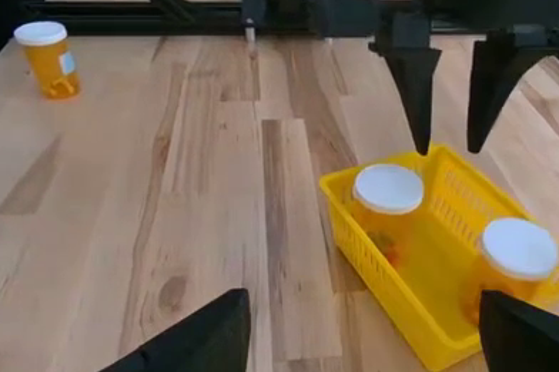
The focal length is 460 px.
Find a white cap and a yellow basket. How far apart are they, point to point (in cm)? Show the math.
White cap: at (521, 248), depth ≈ 26.7 cm
Yellow basket: at (409, 304), depth ≈ 26.0 cm
Difference across the image ≈ 7.3 cm
Depth difference = 26.7 - 26.0 = 0.7 cm
Distance = √(difference across the image² + depth difference²) = √(7.3² + 0.7²) = 7.3 cm
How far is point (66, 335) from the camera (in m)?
0.289
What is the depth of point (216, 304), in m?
0.098
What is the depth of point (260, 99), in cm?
51.2
